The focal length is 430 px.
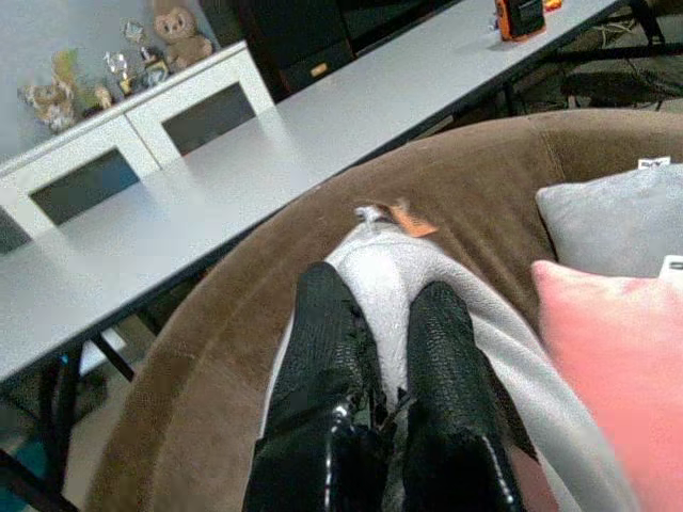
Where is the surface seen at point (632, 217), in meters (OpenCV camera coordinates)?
(0.282, -0.033, 0.421)

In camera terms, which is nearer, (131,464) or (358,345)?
(358,345)

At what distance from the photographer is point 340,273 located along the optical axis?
82 millimetres

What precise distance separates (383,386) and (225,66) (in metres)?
1.195

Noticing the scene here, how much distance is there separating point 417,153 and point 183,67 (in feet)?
3.411

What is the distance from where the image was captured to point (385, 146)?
634 millimetres

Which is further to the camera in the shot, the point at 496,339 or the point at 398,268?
the point at 496,339

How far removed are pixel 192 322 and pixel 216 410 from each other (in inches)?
4.07

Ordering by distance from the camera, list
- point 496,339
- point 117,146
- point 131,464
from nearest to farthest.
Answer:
point 496,339 < point 131,464 < point 117,146

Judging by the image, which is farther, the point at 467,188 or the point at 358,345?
the point at 467,188

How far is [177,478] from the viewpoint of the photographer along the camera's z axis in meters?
0.359

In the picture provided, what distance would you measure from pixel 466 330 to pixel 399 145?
1.958 feet

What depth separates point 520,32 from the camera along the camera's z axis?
0.762 m

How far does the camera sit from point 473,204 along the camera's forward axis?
52.6 cm

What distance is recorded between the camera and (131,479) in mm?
363

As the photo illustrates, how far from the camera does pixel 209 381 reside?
1.370 feet

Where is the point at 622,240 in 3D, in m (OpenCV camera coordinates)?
(0.271, -0.010, 0.419)

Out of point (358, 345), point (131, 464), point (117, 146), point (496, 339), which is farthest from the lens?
point (117, 146)

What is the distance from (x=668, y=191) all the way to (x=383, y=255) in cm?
45.0

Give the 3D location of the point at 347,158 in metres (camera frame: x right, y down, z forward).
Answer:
(0.006, -0.137, 0.642)

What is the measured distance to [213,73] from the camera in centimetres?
110.1

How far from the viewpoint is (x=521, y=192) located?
0.529 metres

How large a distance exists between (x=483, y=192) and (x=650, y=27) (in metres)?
0.781
